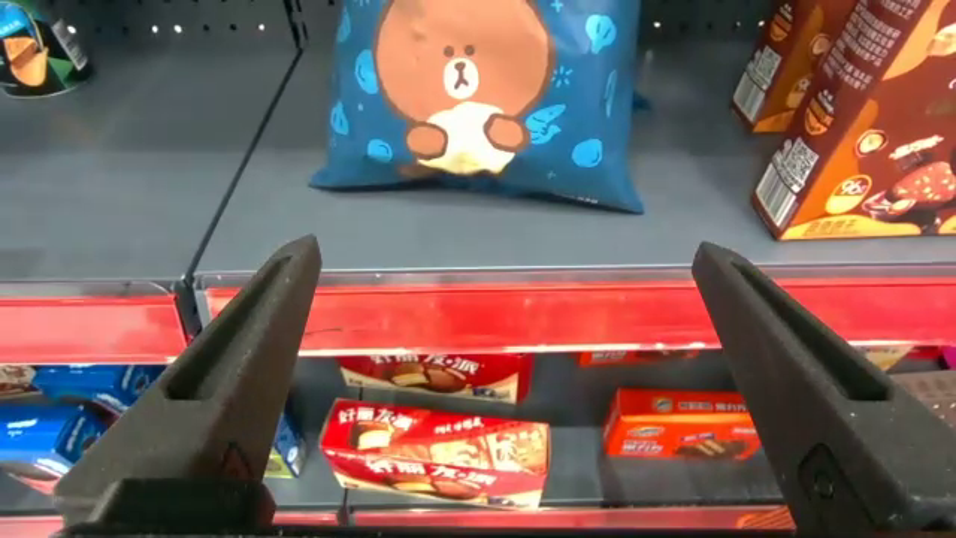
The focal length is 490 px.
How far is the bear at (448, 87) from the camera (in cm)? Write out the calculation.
True span: about 8.5 cm
Endpoints: (381, 87), (547, 87)
Apparent span = 547 - 381 = 166 px
Distance = focal length * true span / apparent span = 490 * 8.5 / 166 = 25.1 cm
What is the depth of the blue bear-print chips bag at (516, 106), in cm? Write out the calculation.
True span: about 16.5 cm
Endpoints: (332, 106), (631, 106)
Apparent span = 631 - 332 = 299 px
Distance = focal length * true span / apparent span = 490 * 16.5 / 299 = 27.0 cm
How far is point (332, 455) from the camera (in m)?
0.520
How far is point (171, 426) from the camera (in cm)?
6.9
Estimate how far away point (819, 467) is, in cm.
7.8
